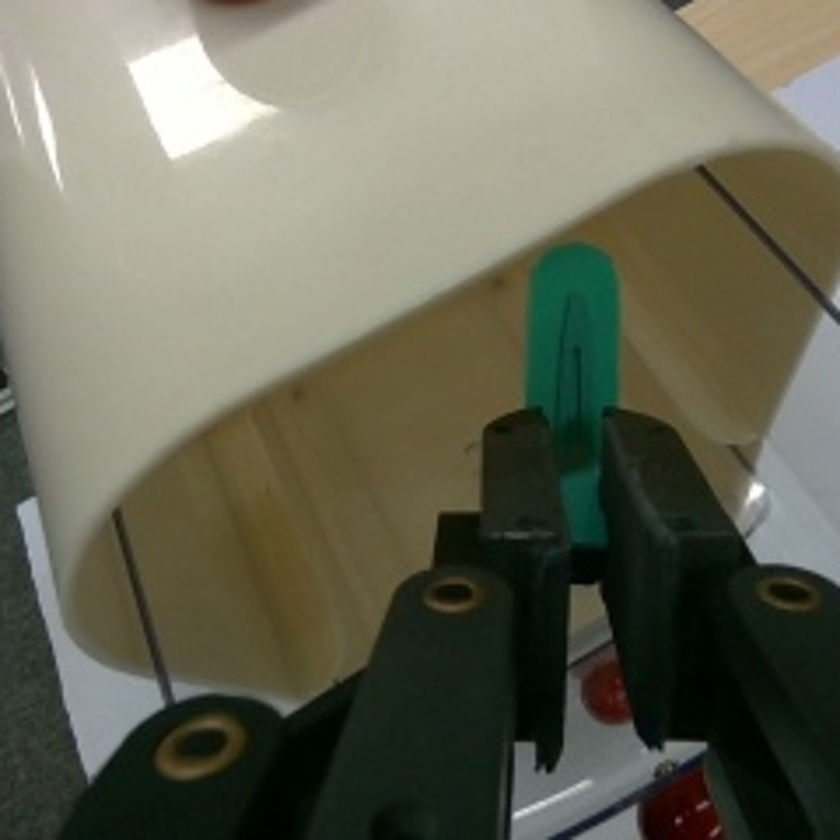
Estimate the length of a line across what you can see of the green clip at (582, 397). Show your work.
Actual size ≈ 1.5 cm
Edge pixels: (526, 397), (617, 397)
Apparent size = 617 - 526 = 91 px
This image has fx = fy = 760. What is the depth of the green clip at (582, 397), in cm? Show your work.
Depth = focal length × actual size / apparent size = 760 × 1.5 / 91 = 12.5 cm
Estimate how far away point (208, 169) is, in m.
0.092
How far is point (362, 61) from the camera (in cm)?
9.6
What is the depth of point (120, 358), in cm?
8.4
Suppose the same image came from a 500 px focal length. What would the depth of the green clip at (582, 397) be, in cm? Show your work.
Depth = focal length × actual size / apparent size = 500 × 1.5 / 91 = 8.2 cm
